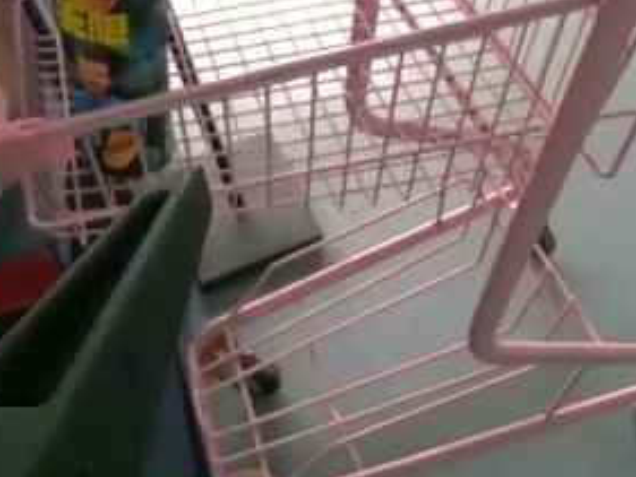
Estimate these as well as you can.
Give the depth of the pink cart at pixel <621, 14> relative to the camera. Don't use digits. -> sixteen inches
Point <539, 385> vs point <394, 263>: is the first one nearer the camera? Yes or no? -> yes
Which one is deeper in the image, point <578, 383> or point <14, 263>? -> point <578, 383>
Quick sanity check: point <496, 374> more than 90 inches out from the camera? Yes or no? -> no
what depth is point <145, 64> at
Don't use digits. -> nineteen inches
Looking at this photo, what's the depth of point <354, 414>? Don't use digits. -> forty-two inches
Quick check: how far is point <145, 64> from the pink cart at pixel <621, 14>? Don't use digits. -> twelve inches
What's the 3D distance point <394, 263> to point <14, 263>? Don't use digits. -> twenty-six inches
